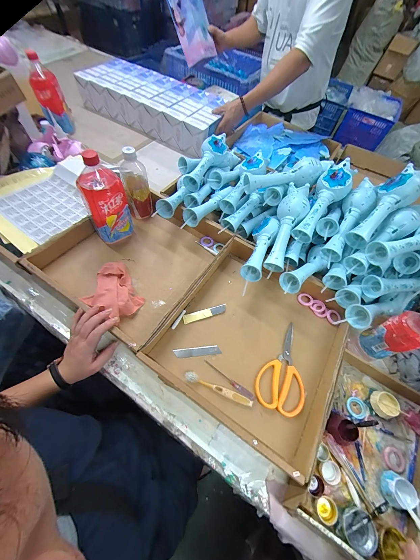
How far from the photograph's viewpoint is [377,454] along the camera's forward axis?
409 mm

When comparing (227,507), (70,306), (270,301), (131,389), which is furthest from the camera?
(227,507)

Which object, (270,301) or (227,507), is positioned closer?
(270,301)

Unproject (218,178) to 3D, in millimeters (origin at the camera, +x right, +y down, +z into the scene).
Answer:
(24, -297, 646)

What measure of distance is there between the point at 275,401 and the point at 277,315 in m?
0.189

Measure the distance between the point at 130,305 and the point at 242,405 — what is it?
0.306 metres

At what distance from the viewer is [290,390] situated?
17.45 inches

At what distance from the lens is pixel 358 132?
5.794ft

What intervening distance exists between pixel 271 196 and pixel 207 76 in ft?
2.944

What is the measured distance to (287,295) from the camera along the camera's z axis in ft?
1.866

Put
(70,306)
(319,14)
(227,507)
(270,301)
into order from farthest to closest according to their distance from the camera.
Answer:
(227,507)
(319,14)
(270,301)
(70,306)

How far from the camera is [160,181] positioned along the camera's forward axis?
2.462 ft

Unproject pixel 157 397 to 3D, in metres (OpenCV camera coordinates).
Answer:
(-0.102, 0.228, 0.428)

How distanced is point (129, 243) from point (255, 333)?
40.0 centimetres

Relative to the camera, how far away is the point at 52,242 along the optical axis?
0.523m

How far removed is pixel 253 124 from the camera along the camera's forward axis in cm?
93.3

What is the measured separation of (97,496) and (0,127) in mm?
787

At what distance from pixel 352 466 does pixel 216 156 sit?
0.802 m

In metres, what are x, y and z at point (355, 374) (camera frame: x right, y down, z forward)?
(0.316, 0.206, 0.480)

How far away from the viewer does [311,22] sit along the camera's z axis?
0.684 metres

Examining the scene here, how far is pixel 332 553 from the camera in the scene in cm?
33.8

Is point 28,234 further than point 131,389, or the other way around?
point 28,234

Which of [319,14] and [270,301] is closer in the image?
[270,301]
